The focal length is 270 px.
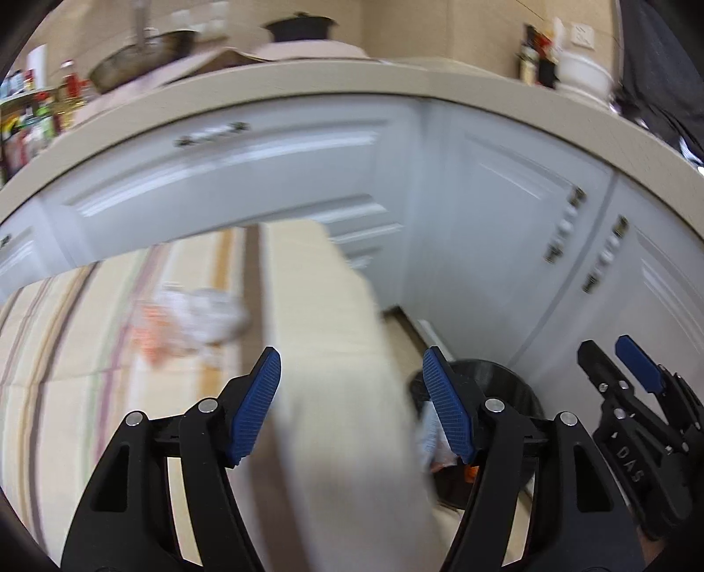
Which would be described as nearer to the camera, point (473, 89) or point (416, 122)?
point (473, 89)

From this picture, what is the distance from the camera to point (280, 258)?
0.959 ft

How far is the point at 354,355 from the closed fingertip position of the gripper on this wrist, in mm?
76

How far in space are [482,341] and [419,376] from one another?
21.6 cm

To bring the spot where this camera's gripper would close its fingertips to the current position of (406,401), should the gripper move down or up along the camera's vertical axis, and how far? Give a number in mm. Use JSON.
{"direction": "down", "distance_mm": 54}

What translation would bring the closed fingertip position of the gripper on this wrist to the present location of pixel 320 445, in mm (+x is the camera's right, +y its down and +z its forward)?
(-20, 68, 20)

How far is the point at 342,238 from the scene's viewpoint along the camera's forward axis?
25.01 inches

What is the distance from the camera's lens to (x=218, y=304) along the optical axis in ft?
0.69

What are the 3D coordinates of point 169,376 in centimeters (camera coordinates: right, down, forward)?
(-15.1, 7.6, 17.7)

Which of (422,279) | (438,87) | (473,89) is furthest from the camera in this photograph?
(422,279)

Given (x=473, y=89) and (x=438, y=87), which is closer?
(x=473, y=89)

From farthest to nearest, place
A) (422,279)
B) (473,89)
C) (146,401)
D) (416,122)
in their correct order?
(422,279), (416,122), (473,89), (146,401)

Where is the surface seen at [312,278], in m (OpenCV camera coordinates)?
(-0.041, -0.006, 0.270)

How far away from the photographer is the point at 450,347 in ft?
2.24

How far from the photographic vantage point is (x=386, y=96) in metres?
0.43

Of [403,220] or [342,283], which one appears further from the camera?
[403,220]

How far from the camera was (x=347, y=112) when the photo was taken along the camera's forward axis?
0.43 meters

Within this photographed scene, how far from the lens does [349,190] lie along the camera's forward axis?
0.56 meters

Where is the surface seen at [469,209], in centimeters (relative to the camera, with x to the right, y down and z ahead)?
(22.8, -14.8, 48.7)

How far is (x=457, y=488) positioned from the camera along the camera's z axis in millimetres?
324

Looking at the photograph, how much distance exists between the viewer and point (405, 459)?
0.475 feet

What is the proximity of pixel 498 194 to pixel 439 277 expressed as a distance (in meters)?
0.29

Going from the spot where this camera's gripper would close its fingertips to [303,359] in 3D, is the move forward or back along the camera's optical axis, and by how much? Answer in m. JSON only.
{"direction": "forward", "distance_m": 0.069}

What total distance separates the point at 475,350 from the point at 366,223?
39.6cm

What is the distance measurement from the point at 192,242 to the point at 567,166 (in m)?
0.53

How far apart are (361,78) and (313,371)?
0.47 meters

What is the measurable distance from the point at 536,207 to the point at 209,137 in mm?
526
